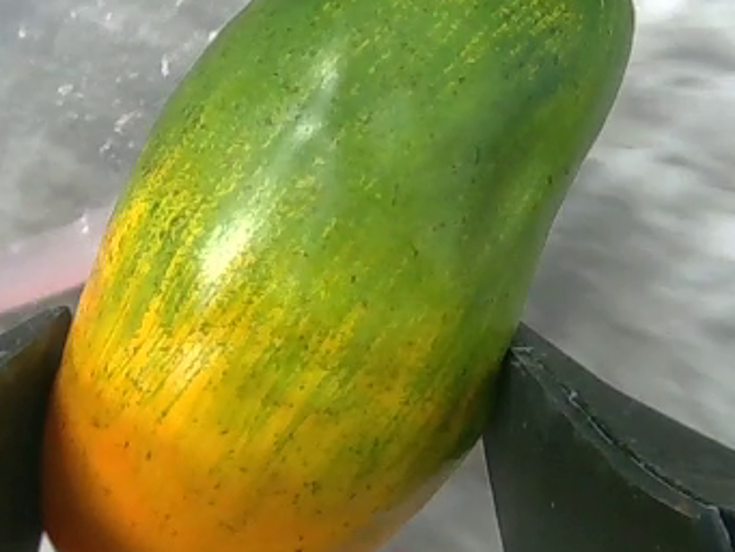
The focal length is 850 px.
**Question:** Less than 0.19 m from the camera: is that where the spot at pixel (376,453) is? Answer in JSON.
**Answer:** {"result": true}

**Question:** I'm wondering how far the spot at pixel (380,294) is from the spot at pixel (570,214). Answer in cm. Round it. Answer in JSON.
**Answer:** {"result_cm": 11}

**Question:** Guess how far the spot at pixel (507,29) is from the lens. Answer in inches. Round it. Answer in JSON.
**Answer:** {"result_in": 4}

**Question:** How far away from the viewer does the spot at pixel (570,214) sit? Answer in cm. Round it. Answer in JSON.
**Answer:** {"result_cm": 20}

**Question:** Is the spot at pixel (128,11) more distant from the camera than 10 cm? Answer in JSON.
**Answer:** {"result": true}

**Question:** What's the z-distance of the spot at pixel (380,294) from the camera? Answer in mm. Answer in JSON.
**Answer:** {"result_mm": 104}

